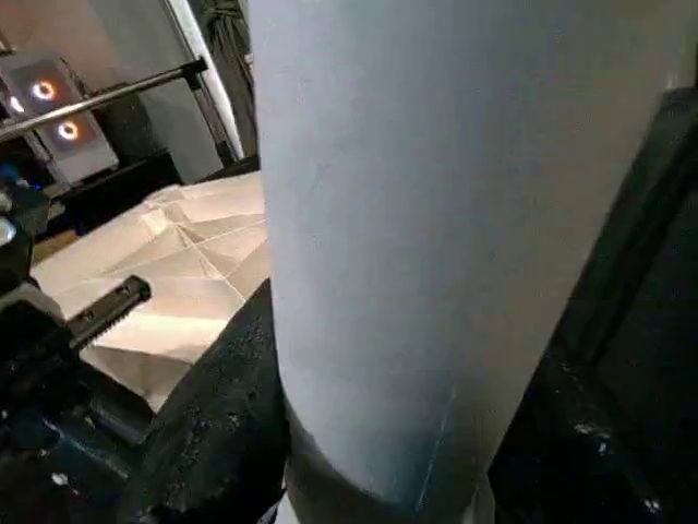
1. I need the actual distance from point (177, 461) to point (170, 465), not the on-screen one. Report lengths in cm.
0.1 cm
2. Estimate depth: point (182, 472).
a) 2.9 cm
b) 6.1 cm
b)
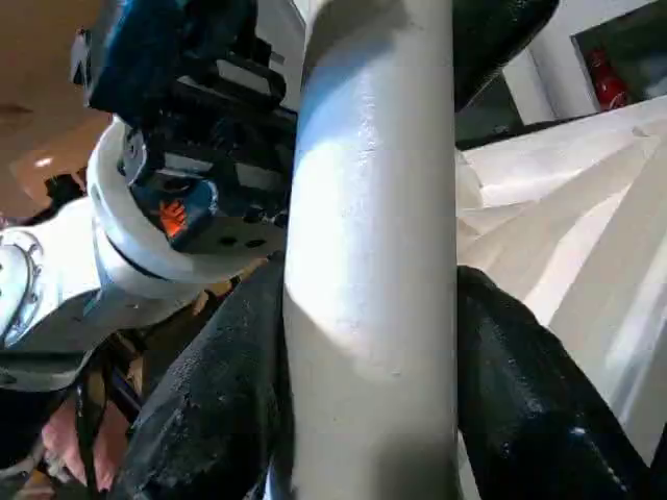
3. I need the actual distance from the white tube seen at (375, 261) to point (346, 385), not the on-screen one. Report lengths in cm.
2.7 cm
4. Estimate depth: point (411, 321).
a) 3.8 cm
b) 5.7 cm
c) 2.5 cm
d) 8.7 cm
d)
